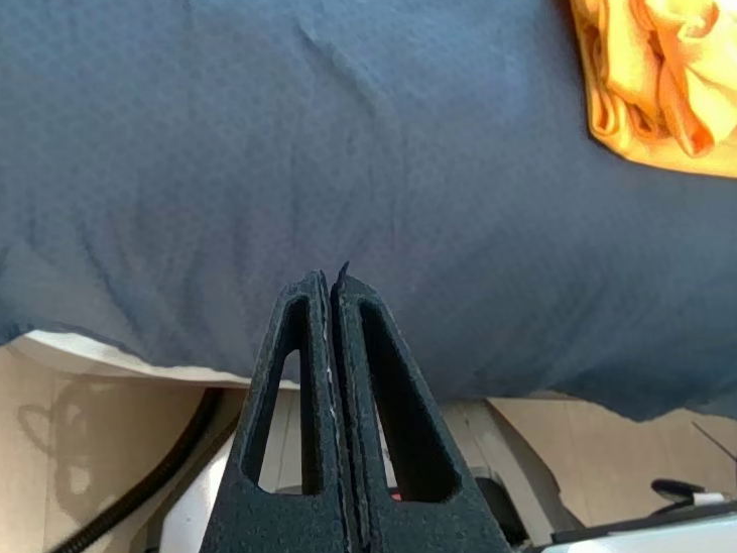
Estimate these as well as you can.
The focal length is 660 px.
Measured from the camera, point (588, 471) is 108.9 cm away.
The camera's distance to the garment at pixel (682, 65) comes out to 40.9 cm.
From the camera's viewpoint, the closer of point (387, 195) and point (166, 41) is point (166, 41).
Point (344, 37) is at a depth of 35.6 cm.
Between point (681, 25) and point (623, 541), the one that lies farther from the camera is point (681, 25).
Seen from the camera, point (630, 507) lies at a depth of 111.2 cm.
